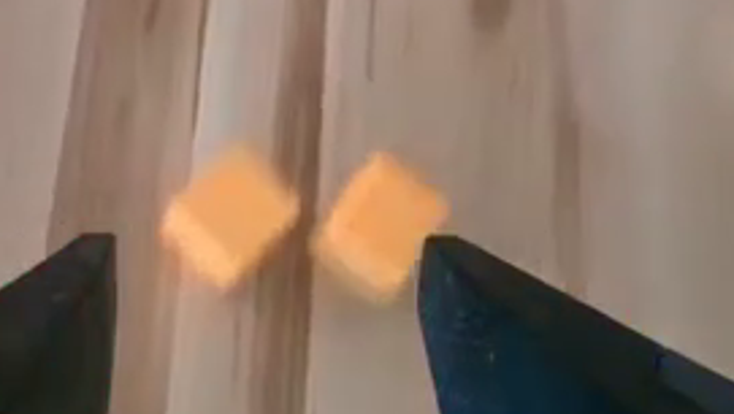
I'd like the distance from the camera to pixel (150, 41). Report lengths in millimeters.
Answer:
299 mm.
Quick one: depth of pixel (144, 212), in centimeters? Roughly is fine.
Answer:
28 cm.
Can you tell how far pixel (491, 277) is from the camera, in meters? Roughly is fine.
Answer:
0.10 m.
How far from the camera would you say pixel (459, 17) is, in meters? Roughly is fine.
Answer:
0.34 m.
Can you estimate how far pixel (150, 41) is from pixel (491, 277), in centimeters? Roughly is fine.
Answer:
23 cm.
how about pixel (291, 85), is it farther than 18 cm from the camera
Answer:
Yes.
